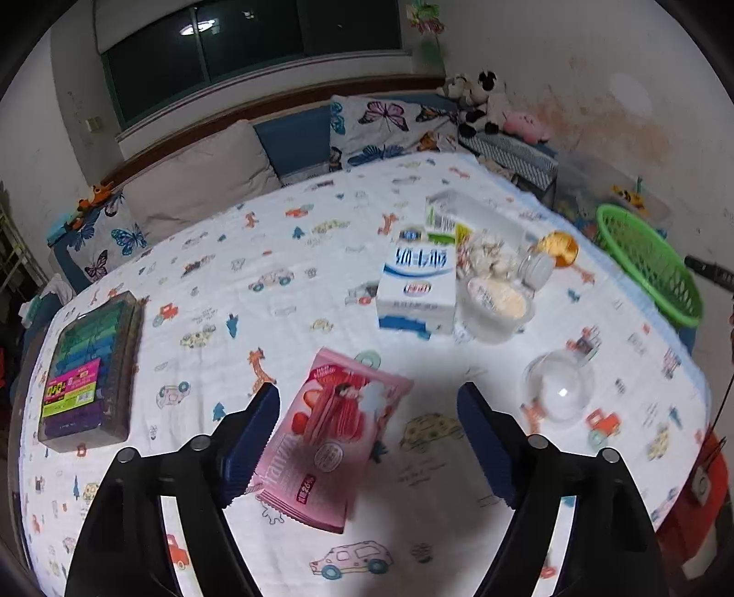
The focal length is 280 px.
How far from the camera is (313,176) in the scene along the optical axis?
110.3 centimetres

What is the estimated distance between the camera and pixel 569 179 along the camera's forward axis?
681 millimetres

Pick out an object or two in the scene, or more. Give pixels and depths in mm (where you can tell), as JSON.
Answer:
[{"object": "bedsheet", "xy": [275, 285], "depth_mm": 305}, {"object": "dark window", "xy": [257, 46]}]

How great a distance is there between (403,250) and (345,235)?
12.1 centimetres

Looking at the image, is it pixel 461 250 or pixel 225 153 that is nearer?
pixel 461 250

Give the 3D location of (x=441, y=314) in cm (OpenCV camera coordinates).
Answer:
(5.9, 0.2, 21.7)

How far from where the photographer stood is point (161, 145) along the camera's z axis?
950 mm

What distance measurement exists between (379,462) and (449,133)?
1.322 metres

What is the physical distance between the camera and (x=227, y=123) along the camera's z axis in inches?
40.85

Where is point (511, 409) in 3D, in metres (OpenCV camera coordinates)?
(0.113, 0.075, 0.189)

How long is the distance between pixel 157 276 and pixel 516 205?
0.574 metres

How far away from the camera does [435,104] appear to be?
1.072 metres

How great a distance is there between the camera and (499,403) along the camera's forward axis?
194 mm

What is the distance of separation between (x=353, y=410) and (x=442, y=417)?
0.067 m

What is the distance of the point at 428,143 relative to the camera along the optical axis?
1.024m

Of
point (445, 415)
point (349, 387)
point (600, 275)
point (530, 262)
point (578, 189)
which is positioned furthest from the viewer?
point (578, 189)

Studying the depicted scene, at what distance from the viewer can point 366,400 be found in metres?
0.210

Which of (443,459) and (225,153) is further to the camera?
(225,153)
